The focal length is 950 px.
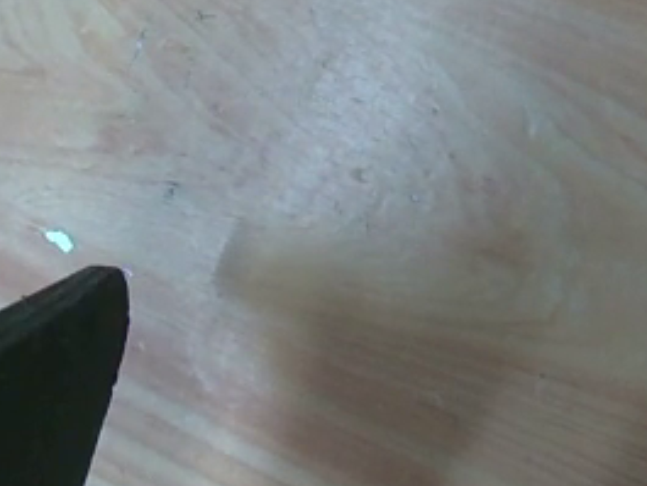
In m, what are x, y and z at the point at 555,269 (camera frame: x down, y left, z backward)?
(0.004, -0.038, -0.154)

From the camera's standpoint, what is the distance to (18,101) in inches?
7.32

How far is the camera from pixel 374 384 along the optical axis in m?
0.168

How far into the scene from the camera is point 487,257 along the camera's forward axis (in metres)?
0.158

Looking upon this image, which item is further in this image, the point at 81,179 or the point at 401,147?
the point at 81,179

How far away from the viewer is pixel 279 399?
0.572 ft

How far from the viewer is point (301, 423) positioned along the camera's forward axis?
0.569 ft

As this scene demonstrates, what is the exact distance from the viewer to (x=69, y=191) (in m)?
0.184

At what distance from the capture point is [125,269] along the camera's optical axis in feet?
0.597

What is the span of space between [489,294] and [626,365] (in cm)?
2.5

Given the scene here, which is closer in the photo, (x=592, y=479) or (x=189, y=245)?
(x=592, y=479)

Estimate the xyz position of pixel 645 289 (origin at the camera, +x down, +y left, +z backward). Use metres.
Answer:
(0.008, -0.052, -0.149)

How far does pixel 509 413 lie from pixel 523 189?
38 millimetres

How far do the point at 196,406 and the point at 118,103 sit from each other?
0.188 ft

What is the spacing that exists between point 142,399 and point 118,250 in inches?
1.10

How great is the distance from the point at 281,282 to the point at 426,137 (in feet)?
0.120

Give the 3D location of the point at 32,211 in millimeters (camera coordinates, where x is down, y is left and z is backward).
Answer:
(-6, 54, -188)

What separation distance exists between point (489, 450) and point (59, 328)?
74mm

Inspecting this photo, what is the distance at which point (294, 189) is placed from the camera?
169 millimetres

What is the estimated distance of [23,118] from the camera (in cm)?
18.6
